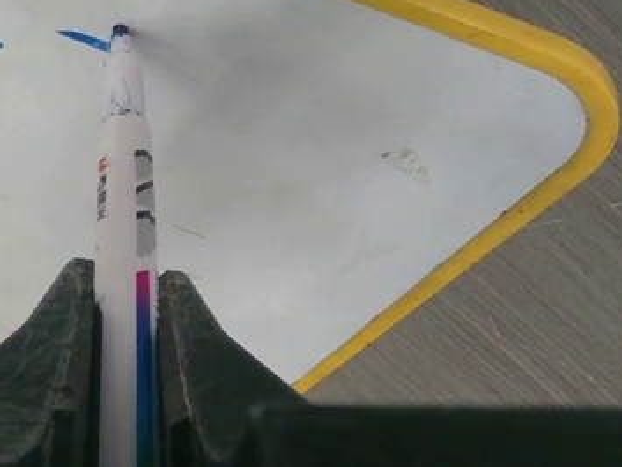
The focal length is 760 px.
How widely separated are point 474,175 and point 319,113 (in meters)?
0.039

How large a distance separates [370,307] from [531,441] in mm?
209

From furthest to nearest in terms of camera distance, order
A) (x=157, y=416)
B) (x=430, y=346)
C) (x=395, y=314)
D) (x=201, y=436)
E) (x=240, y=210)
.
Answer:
(x=430, y=346) → (x=395, y=314) → (x=240, y=210) → (x=157, y=416) → (x=201, y=436)

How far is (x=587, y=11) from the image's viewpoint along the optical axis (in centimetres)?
39.6

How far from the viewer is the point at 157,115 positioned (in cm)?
18.6

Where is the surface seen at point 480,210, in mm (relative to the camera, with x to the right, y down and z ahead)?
(39, -6, 198)

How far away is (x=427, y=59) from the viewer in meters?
0.160

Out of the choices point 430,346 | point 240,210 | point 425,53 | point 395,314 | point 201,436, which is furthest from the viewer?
point 430,346

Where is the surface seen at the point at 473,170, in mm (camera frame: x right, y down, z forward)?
(36, -15, 186)

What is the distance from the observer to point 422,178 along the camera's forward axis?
0.191 m

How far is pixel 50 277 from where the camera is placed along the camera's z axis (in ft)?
0.889

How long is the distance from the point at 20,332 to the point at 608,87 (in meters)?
0.121

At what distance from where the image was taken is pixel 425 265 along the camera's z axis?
0.221 metres

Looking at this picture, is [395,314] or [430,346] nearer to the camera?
[395,314]

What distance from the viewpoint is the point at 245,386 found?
89 mm

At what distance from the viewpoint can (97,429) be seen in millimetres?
100

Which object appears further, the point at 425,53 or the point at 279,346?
the point at 279,346

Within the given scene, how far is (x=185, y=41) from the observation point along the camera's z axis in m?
0.164

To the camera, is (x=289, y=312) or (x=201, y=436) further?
(x=289, y=312)

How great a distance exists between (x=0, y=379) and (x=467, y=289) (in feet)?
1.166

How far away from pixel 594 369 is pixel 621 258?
0.199 ft

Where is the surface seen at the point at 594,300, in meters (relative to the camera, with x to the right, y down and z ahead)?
(0.142, 0.034, 0.435)

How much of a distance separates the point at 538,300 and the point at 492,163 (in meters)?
0.262
